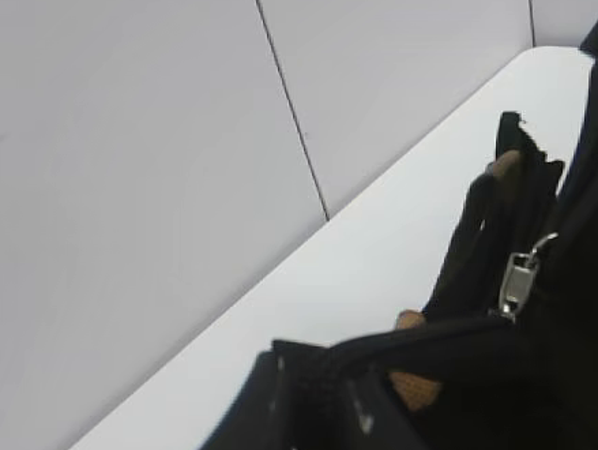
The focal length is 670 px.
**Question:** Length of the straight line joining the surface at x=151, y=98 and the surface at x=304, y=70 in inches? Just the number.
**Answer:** 5.7

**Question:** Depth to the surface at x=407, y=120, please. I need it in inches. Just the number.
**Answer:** 26.2

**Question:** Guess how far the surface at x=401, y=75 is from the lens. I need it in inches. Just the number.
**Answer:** 25.3

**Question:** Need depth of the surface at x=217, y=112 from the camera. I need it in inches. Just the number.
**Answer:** 20.3

